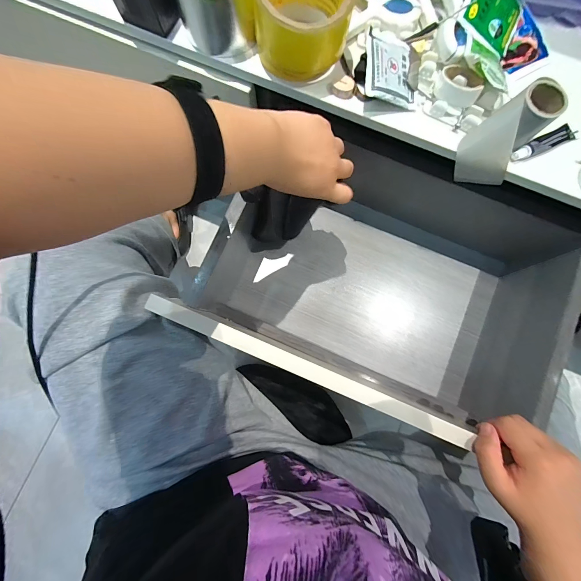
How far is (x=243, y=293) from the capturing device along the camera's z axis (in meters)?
0.49

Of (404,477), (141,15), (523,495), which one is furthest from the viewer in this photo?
(404,477)

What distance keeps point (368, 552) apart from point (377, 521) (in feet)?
0.20

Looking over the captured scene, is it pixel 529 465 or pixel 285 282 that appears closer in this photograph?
pixel 529 465

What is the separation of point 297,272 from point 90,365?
321mm

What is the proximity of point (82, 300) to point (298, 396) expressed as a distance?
1.192 ft

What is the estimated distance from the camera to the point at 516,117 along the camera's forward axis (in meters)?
0.27

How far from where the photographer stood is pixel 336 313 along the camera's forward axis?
1.600ft

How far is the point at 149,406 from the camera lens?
0.32m

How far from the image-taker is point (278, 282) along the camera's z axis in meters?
0.50

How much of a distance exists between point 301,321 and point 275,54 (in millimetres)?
357

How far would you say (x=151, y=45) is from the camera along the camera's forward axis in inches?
13.41

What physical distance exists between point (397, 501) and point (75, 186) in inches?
18.00

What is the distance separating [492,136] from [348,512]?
374mm

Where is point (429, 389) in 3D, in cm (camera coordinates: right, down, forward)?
(23.3, 16.6, 47.2)

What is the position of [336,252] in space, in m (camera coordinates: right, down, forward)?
(0.082, -0.069, 0.503)

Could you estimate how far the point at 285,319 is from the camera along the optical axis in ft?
1.58

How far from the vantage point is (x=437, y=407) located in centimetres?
40.8

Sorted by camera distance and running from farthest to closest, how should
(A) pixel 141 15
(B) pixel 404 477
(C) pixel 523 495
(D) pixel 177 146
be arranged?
(B) pixel 404 477 → (A) pixel 141 15 → (C) pixel 523 495 → (D) pixel 177 146

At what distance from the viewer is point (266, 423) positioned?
420 mm

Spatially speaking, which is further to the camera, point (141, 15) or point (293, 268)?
point (293, 268)

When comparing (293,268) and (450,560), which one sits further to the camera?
(293,268)

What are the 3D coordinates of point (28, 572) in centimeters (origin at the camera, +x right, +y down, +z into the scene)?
(-55.8, 60.1, 59.9)
